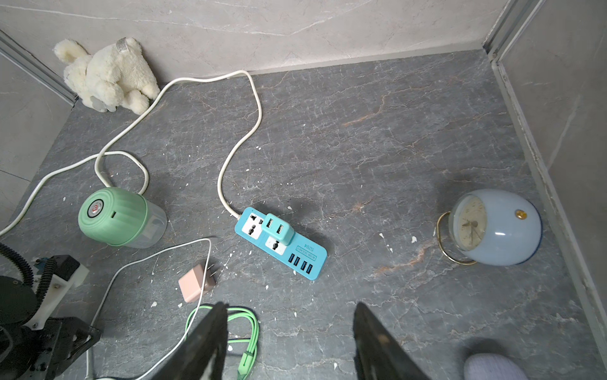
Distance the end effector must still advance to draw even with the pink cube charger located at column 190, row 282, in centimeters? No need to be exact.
Roughly 18 centimeters.
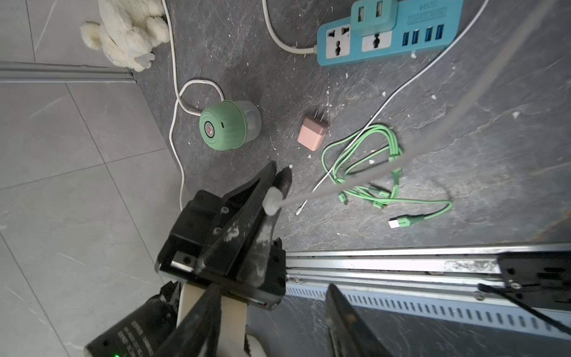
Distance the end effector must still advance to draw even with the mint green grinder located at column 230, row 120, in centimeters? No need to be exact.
Roughly 30 centimeters.
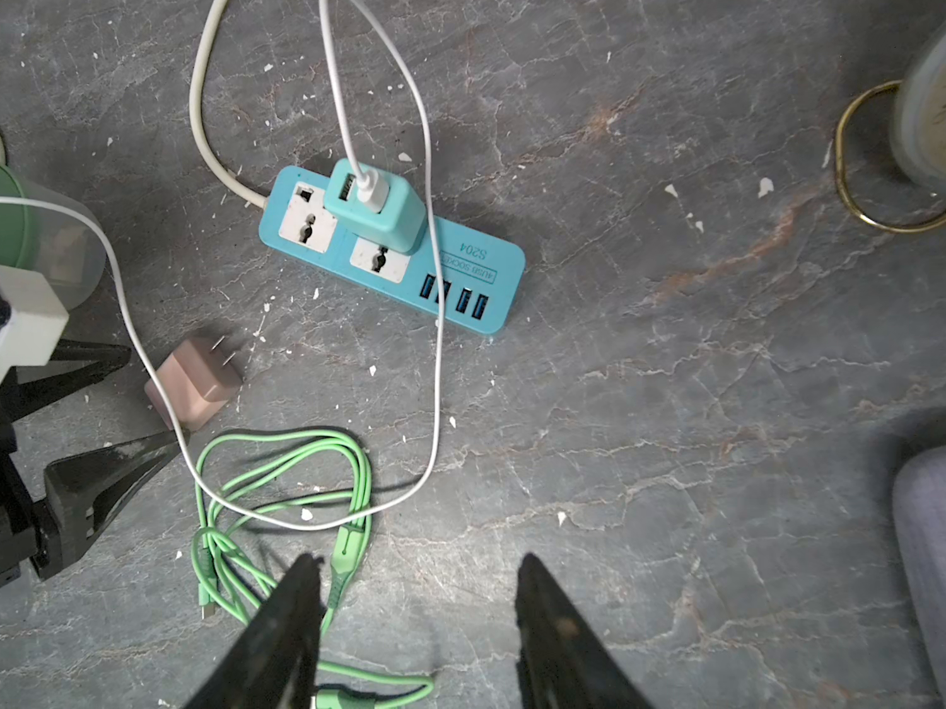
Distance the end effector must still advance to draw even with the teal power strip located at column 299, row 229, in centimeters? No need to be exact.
Roughly 19 centimeters.
